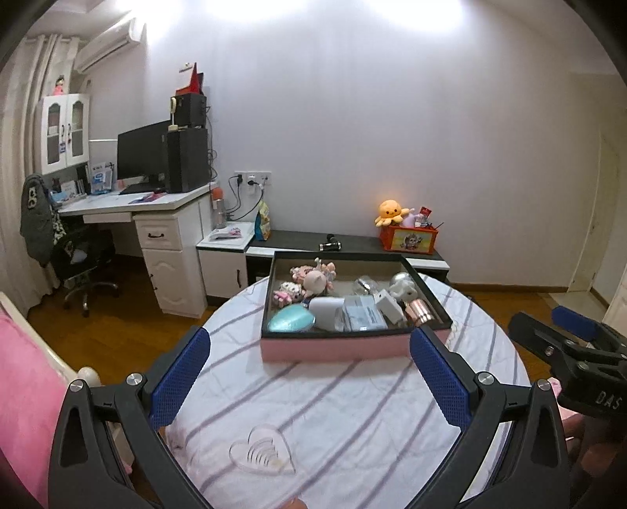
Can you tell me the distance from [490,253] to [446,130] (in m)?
1.044

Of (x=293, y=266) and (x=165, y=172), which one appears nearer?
(x=293, y=266)

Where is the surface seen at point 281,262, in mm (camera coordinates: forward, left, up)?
(500, 53, -9)

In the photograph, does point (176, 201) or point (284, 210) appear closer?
point (176, 201)

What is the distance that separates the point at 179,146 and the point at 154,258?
0.635m

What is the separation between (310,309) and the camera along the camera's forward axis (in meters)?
0.366

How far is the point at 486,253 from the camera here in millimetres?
1563

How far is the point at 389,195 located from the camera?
146.3 centimetres

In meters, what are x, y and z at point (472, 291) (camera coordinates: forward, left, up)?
(1.709, -1.413, -0.288)

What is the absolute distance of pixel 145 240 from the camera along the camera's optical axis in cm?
111.2

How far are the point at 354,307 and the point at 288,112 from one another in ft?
4.382

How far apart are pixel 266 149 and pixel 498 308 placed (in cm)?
212.8

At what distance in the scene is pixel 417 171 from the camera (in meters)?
1.374

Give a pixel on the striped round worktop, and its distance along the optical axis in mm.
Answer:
(352,411), 244 mm

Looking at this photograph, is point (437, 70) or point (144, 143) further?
point (144, 143)

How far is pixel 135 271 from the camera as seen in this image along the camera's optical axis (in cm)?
174.2

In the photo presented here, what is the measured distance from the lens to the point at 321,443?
0.205 metres

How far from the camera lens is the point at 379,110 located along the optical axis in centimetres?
123.0
